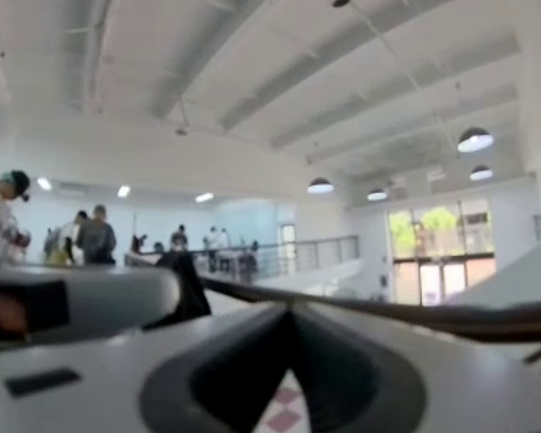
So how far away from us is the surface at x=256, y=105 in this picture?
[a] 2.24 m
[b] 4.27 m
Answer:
b
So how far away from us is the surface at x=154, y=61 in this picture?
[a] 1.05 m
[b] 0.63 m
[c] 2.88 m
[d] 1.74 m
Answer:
c
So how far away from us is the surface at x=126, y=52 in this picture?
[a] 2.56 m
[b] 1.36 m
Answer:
a
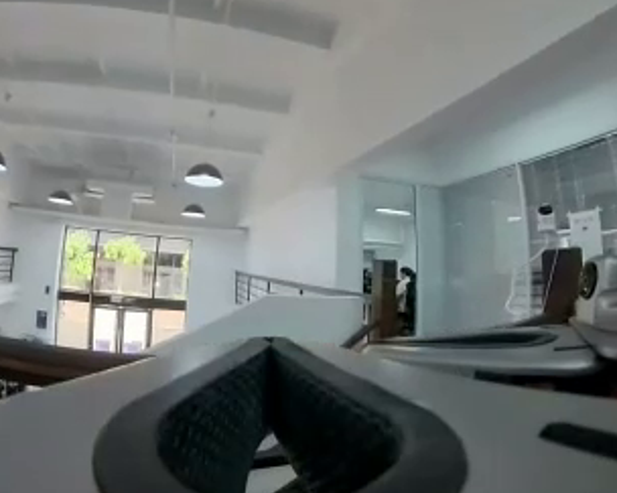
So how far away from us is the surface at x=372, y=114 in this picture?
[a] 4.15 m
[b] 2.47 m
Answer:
b
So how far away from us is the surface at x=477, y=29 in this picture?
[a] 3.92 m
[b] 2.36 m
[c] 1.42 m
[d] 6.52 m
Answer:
c
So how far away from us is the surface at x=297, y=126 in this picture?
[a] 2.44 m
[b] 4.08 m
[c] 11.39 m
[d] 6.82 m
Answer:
b
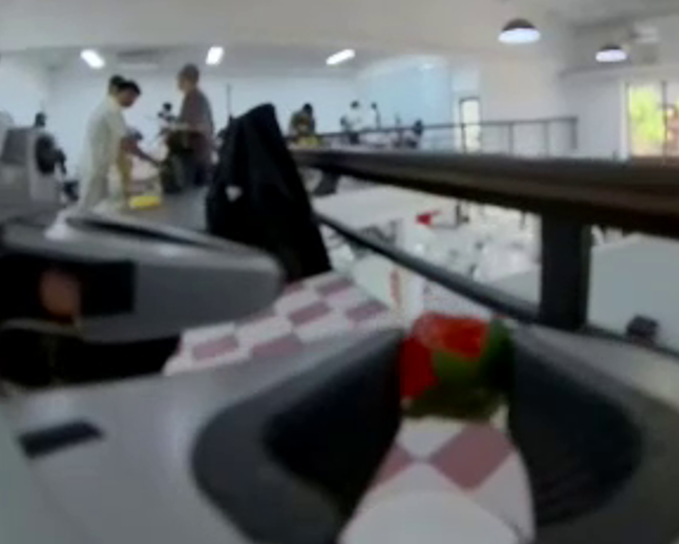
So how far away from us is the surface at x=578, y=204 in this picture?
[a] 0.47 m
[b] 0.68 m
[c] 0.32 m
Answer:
c
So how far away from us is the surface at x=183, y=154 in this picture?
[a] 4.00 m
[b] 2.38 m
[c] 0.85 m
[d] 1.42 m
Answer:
b
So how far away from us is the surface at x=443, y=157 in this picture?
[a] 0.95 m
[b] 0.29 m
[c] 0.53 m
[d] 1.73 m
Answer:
c
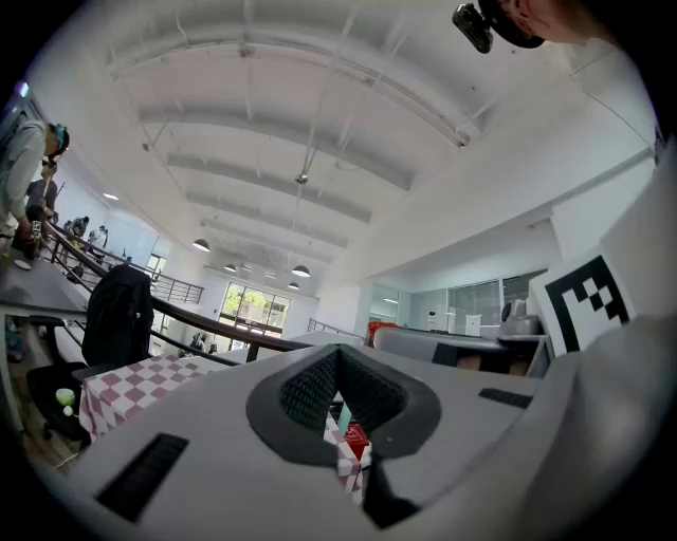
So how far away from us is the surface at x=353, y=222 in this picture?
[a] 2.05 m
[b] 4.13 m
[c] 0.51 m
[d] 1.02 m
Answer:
b
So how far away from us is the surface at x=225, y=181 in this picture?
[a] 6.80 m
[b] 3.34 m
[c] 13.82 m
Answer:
b
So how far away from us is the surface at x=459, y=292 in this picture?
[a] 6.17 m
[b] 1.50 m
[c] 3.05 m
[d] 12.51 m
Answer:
c
